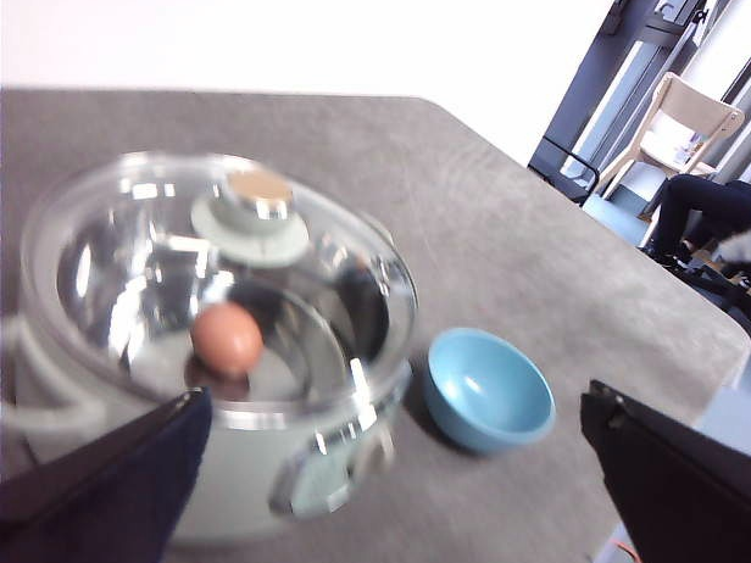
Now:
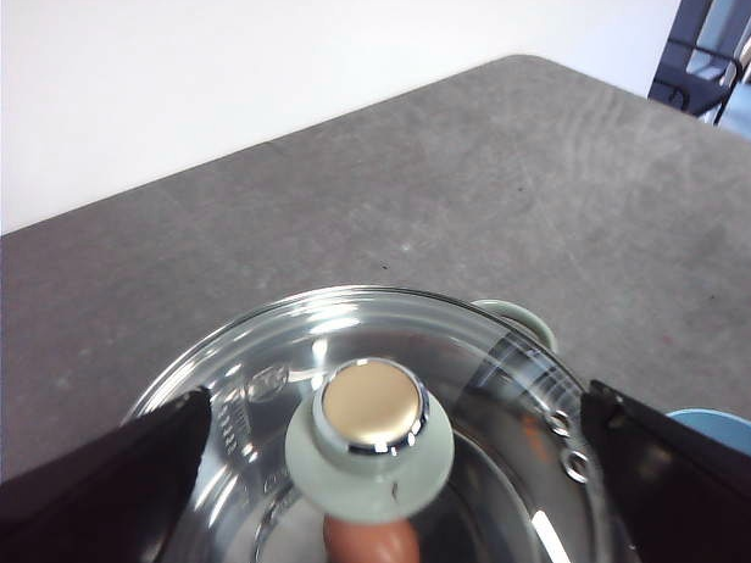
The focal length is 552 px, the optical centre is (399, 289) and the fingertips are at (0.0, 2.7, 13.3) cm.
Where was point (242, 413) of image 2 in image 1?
[159, 207]
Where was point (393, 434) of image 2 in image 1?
[269, 201]
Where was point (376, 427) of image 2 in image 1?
[260, 196]
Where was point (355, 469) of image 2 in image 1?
[240, 225]
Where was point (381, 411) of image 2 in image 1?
[265, 192]
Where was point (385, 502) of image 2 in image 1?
[255, 252]
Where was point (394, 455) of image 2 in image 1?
[268, 218]
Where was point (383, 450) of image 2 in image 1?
[261, 215]
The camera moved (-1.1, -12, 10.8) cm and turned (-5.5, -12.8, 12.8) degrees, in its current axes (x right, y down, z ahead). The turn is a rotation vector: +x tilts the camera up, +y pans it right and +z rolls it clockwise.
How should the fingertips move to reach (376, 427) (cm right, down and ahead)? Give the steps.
Same point in image 1: (260, 196)
Lens distortion: small
With the camera's turn undone = (260, 196) rotated by (5.5, 12.8, -12.8) degrees = (361, 164)
Disparity in y = 164 - 427 = -263 px
Pixels from centre = 164 - 289 = -125 px
Depth = (focal length × move down - pixels from centre × move ahead) / disparity = (552 × (-12) - (-125) × 10.8) / (-263) = (-6624 - (-1350)) / (-263) = -5274 / (-263) = 20.1 cm
Right of the camera = (x - centre x) × depth / focal length = (376 - 399) × 20.1 / 552 = -0.8 cm
Down from the camera = (y - centre y) × depth / focal length = (427 - 289) × 20.1 / 552 = 5.0 cm
Offset = (right, down, depth) - fingertips = (-0.8, 5.0, 20.1) - (0.0, 2.7, 13.3) = (-0.8, 2.3, 6.8) cm
Between the fingers? no
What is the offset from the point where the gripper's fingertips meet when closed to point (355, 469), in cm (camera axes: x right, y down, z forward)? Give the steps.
Same point in image 1: (240, 225)
Lens distortion: small
With the camera's turn undone = (240, 225) rotated by (5.5, 12.8, -12.8) degrees = (350, 197)
Disparity in y = 197 - 469 = -272 px
Pixels from centre = 197 - 289 = -92 px
Depth = (focal length × move down - pixels from centre × move ahead) / disparity = (552 × (-12) - (-92) × 10.8) / (-272) = (-6624 - (-993.6)) / (-272) = -5630.4 / (-272) = 20.7 cm
Right of the camera = (x - centre x) × depth / focal length = (355 - 399) × 20.7 / 552 = -1.6 cm
Down from the camera = (y - centre y) × depth / focal length = (469 - 289) × 20.7 / 552 = 6.8 cm
Offset = (right, down, depth) - fingertips = (-1.6, 6.8, 20.7) - (0.0, 2.7, 13.3) = (-1.6, 4.1, 7.4) cm
Between the fingers? no
